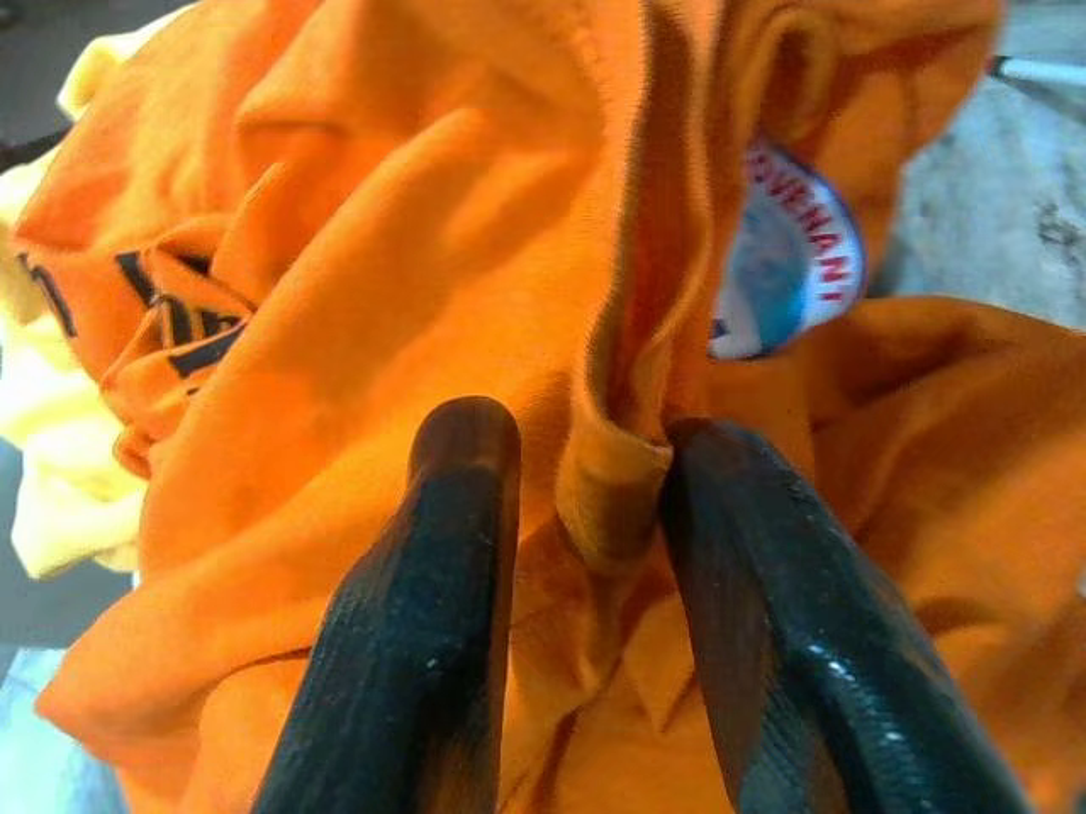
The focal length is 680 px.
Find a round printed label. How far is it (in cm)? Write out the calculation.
Location: (793, 278)
Edge pixels: (779, 346), (814, 173)
Span in pixels = √((814 − 779)² + (346 − 173)²) = 177 px
Real span ≈ 3.9 cm
Depth = focal length × real span / span in pixels = 680 × 3.9 / 177 = 15.0 cm
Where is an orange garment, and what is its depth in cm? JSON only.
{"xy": [296, 284], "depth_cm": 12.9}
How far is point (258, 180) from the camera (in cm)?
14.5
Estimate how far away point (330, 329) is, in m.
0.133
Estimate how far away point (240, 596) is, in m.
0.142
